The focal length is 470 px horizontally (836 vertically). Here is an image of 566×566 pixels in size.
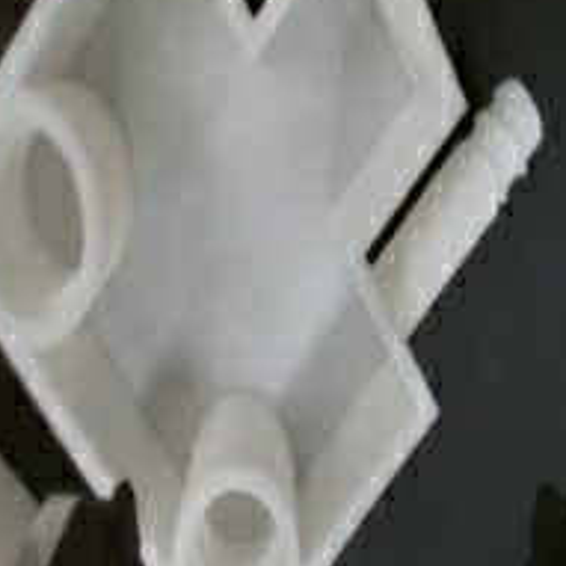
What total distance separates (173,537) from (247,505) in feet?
0.088

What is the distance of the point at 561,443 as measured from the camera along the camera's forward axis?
0.500 ft

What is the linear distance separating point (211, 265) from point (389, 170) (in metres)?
0.054

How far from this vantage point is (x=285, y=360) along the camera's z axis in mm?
143

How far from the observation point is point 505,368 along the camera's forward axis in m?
0.148

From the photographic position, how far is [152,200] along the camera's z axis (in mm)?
135

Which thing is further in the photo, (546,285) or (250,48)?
(546,285)

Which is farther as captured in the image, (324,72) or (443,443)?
(443,443)

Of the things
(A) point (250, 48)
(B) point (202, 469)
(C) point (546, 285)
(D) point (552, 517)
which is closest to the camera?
(D) point (552, 517)

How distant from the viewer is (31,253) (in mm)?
129

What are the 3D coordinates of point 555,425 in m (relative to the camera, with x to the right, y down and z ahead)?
(0.090, 0.026, 0.151)

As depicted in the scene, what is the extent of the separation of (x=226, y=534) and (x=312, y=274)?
55mm

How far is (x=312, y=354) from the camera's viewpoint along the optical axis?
14.3 cm

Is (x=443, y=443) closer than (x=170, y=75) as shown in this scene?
No

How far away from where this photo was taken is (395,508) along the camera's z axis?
15.5 cm

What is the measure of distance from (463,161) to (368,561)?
0.269ft

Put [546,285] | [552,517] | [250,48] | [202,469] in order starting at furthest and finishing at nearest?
[546,285]
[202,469]
[250,48]
[552,517]

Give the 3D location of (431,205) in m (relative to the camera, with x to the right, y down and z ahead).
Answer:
(0.039, -0.011, 0.122)

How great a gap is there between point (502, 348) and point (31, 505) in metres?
0.150

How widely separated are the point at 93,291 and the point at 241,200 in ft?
0.138

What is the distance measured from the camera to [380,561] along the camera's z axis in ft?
0.517

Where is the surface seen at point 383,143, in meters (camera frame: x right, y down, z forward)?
(0.028, -0.022, 0.130)

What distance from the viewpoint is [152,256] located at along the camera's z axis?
0.451ft
